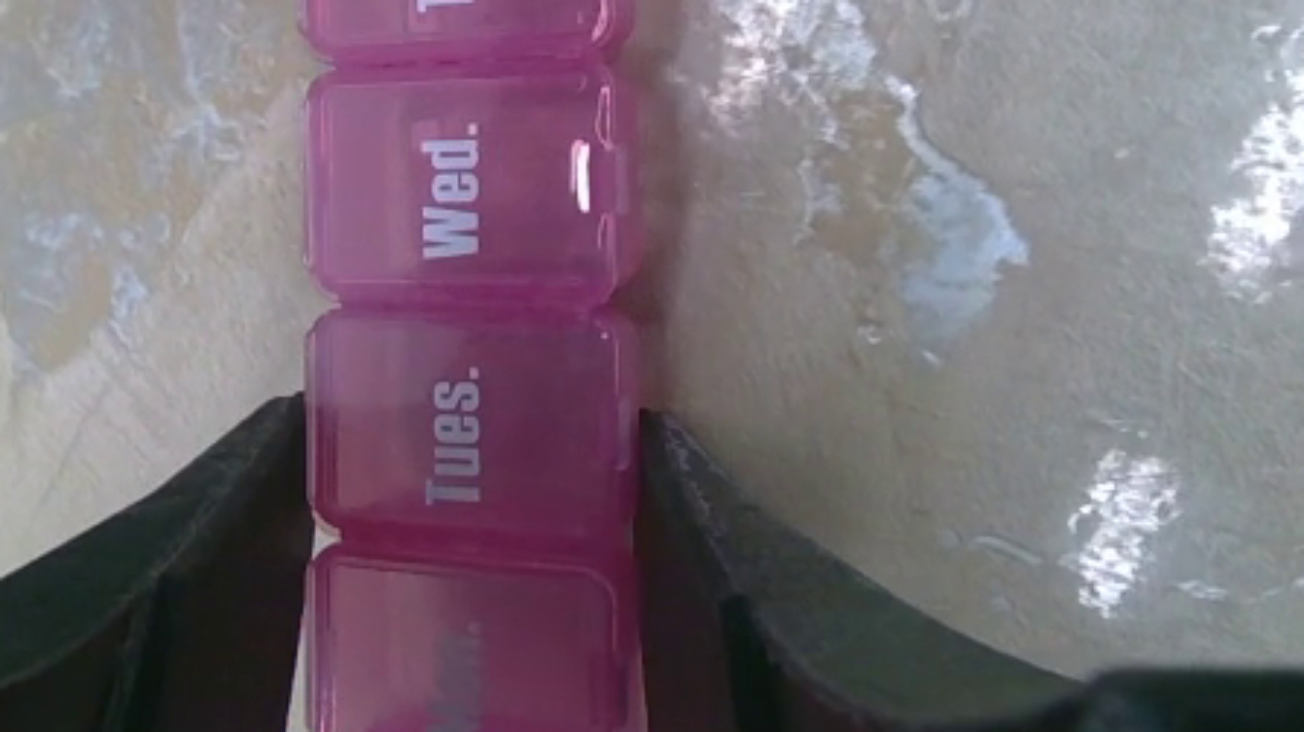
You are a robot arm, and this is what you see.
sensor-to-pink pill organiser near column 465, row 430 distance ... 13.1 centimetres
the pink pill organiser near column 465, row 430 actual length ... 3.9 centimetres
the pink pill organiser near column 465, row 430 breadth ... 2.7 centimetres
